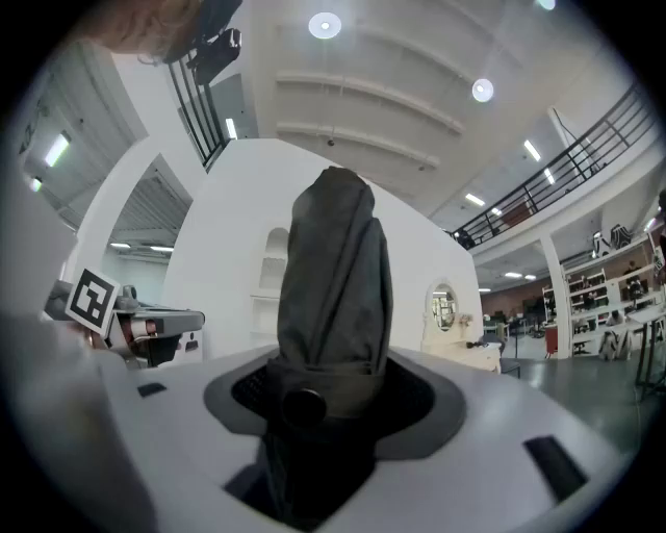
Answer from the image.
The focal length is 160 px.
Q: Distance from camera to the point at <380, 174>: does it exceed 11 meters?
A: no
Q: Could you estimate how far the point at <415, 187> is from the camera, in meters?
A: 4.967 meters.
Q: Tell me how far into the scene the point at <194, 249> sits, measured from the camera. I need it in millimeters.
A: 1250 millimeters or so.
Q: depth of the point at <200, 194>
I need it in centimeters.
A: About 142.7 centimeters from the camera.
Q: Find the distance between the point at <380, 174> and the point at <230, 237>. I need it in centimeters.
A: About 512.4 centimeters.
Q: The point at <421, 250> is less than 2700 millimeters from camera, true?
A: yes
